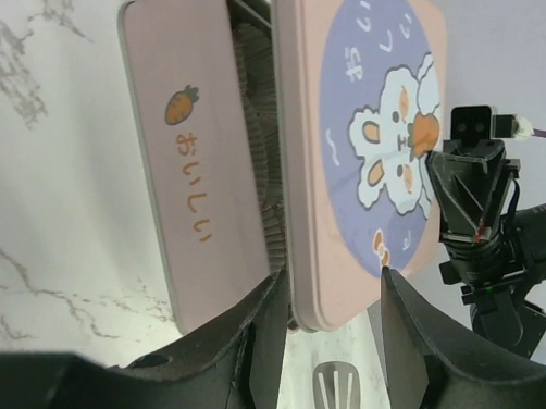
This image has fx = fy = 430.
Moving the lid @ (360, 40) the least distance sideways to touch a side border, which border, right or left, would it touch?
Right.
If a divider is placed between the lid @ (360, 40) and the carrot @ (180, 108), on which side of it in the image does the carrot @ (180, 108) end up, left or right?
Left.
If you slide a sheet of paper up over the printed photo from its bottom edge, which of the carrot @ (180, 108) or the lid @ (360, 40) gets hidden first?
The carrot.
